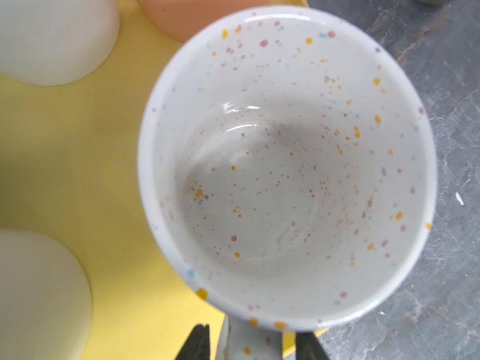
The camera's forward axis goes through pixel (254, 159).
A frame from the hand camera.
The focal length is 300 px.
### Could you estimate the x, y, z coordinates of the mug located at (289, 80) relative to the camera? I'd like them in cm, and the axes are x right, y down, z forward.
(1.5, -3.3, 11.9)

